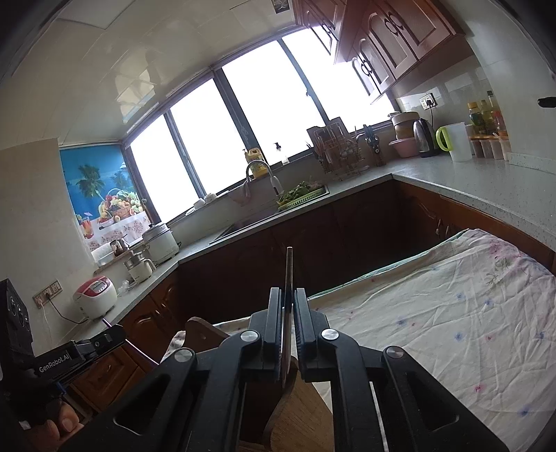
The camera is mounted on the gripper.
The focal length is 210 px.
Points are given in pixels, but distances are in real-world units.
Prompt: Now find how far the spot at pixel (400, 278) is from the spot at pixel (172, 294). No need to be exact. Tell me briefly.
Response: About 128cm apart.

Prompt: distance from camera to the spot at pixel (440, 299)? No need to be exact. Answer in a sentence.
Response: That's 25cm.

Prompt: How do the spot at pixel (400, 278) and the spot at pixel (416, 184) compare, which is closer to the camera? Tell me briefly.
Response: The spot at pixel (400, 278), by the look of it.

Prompt: From the spot at pixel (246, 101), how far is the spot at pixel (440, 299)? No need to be exact. Tell me briefly.
Response: Roughly 197cm in a straight line.

Prompt: Depth check: which is nearer the camera, the spot at pixel (435, 235) or the spot at pixel (172, 294)? Tell me briefly.
Response: Looks like the spot at pixel (435, 235).

Prompt: From the camera's point of view, is the spot at pixel (311, 116) more than 200cm away? Write 1 for yes and 0 for no.
Response: 0

Prompt: How far is the spot at pixel (311, 116) to the spot at pixel (435, 235)? No need to be exact. Tell me briefly.
Response: About 140cm.

